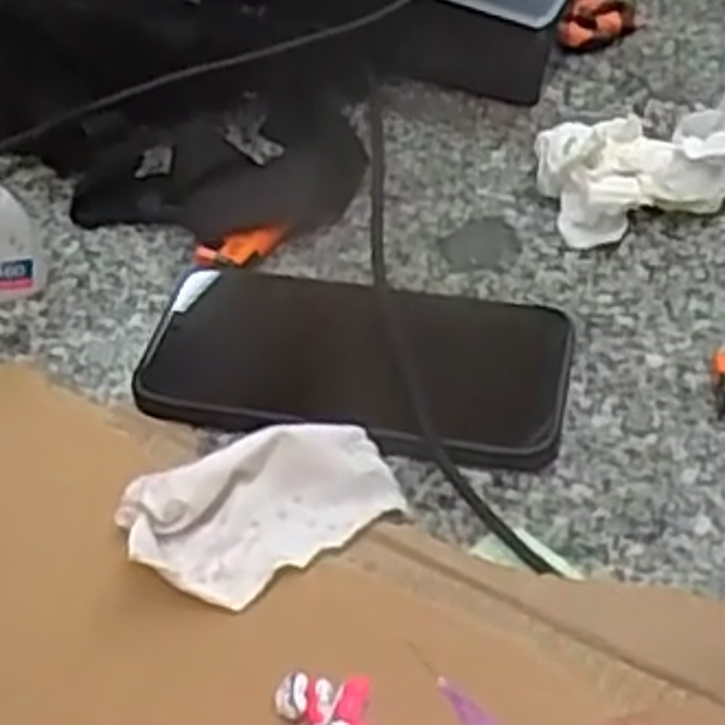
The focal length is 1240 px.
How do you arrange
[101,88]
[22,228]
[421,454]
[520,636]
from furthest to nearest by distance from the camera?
[101,88], [22,228], [421,454], [520,636]

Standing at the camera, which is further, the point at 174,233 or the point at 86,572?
the point at 174,233

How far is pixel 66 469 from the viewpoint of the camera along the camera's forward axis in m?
0.459

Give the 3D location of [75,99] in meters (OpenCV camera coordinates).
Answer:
(-0.136, -0.124, 0.581)

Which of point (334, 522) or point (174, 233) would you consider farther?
point (174, 233)

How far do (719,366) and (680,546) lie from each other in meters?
0.080

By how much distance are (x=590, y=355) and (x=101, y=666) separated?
0.722ft

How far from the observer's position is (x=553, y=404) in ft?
1.543

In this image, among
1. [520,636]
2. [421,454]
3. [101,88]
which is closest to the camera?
[520,636]

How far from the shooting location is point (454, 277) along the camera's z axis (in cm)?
53.2

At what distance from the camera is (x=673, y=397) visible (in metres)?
0.475

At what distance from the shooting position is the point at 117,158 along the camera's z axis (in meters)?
0.579

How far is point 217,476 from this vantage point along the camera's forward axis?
1.411 feet

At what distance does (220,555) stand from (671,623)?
14.9cm

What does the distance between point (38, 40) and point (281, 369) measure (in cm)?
19.9

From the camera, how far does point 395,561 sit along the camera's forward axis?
42.4cm

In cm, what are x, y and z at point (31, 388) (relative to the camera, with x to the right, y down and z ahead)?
(-13.2, 1.0, 49.5)

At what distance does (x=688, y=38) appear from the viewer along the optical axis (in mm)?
658

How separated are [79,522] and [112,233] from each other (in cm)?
17.1

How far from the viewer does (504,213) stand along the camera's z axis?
1.846 ft

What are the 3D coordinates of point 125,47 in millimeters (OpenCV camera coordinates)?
(-109, -145, 564)

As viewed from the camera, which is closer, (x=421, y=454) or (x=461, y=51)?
(x=421, y=454)

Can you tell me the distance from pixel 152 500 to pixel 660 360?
205 mm
